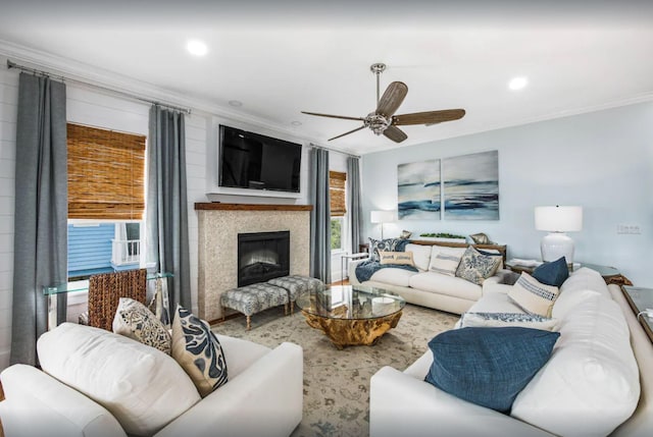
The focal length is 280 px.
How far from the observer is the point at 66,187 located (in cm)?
241

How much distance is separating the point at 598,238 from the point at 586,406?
144 inches

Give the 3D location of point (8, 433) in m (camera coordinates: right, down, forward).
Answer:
(-1.24, 0.84, 1.11)

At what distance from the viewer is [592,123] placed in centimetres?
344

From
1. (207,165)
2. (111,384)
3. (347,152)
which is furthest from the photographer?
(347,152)

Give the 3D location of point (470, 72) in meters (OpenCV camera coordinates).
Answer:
(1.33, -1.34, 2.62)

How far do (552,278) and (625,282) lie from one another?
1244 millimetres

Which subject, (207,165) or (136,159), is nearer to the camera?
(136,159)

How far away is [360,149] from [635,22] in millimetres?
4747

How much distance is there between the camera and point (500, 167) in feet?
13.5

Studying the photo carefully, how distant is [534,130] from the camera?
12.6 ft

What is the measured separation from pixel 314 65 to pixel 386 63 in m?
0.62

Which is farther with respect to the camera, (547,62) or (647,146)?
(647,146)

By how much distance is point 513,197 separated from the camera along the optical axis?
13.1 ft

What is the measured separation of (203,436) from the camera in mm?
927

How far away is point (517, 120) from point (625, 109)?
40.8 inches

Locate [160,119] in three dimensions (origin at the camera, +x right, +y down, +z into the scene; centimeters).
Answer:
(-175, -104, 299)

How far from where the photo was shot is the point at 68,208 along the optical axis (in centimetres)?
250

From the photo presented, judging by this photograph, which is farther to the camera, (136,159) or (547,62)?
(136,159)

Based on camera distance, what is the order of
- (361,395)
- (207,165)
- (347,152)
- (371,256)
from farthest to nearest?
(347,152) → (371,256) → (207,165) → (361,395)

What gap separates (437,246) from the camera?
421 centimetres

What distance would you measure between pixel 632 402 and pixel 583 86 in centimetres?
335

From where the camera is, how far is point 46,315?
2.29 metres
